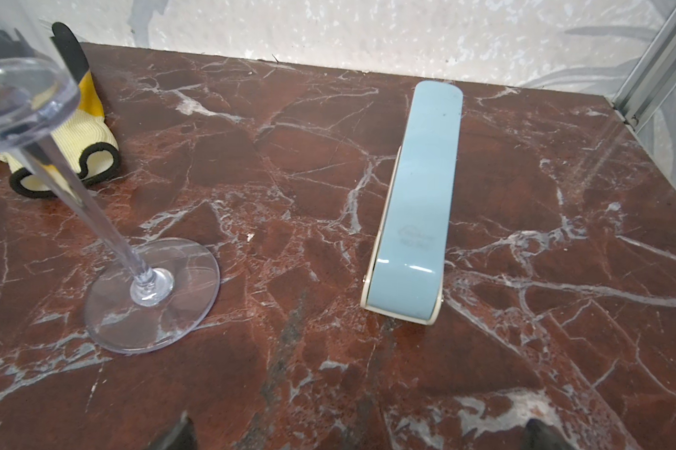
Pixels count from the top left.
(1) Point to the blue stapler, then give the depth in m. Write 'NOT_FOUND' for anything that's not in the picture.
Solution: 419,198, 0.170 m
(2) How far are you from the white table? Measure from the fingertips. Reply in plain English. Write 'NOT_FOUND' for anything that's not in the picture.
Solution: NOT_FOUND
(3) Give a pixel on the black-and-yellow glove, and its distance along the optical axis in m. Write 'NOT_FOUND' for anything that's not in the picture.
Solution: 94,124, 0.257 m
